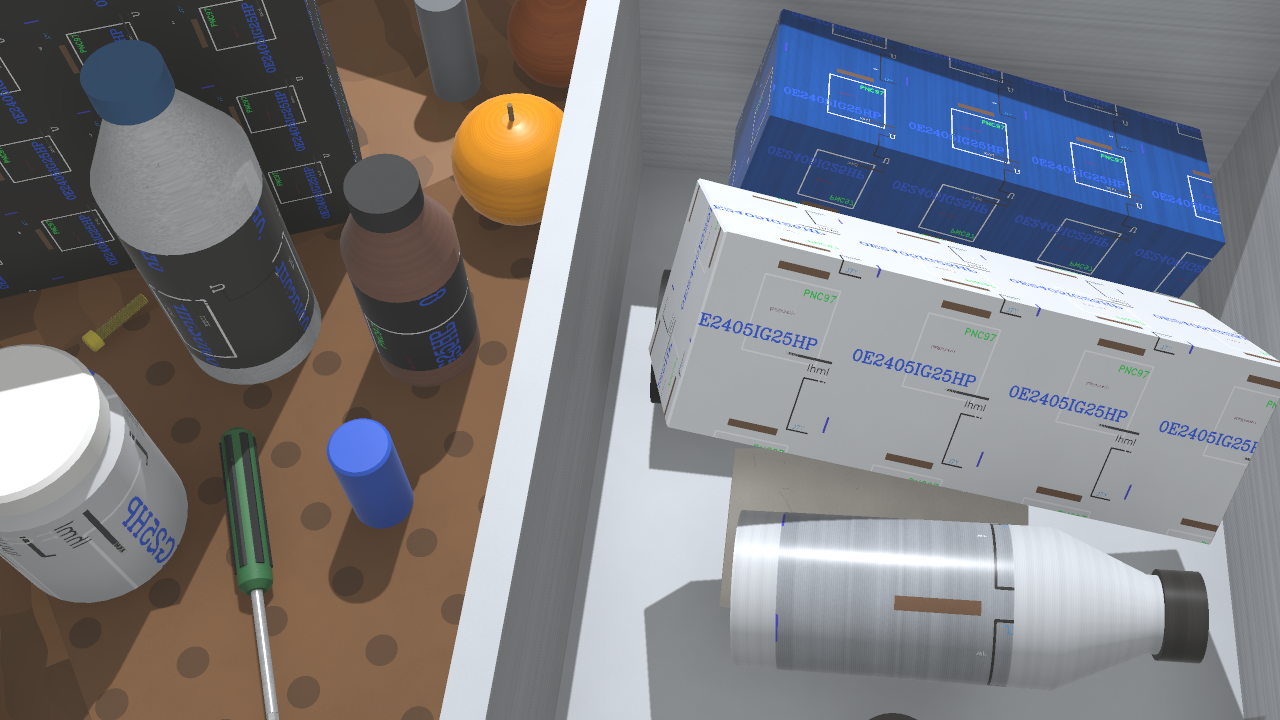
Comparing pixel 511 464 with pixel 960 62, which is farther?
pixel 960 62

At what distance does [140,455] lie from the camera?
515 mm

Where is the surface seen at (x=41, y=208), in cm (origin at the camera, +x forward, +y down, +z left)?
(58.7, -6.9, 27.2)

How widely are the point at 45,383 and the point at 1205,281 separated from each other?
51.1 centimetres

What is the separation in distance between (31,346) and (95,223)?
0.124 m

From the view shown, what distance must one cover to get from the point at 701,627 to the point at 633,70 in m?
0.243

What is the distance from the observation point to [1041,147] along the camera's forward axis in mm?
527

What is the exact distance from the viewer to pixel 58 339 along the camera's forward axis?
0.621 metres

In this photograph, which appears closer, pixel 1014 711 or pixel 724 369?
pixel 724 369

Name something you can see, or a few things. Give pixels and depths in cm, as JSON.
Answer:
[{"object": "bottle", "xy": [197, 219], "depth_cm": 50.1}]

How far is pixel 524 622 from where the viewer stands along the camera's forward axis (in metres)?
0.410

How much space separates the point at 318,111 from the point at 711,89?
181 mm

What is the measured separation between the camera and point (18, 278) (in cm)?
62.2

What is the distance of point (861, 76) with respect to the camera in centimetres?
52.8

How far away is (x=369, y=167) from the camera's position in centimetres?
51.5

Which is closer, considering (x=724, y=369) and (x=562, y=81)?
(x=724, y=369)

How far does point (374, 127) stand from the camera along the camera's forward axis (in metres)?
0.685

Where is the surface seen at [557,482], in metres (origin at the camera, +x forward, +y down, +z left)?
(0.455, 0.043, 0.029)
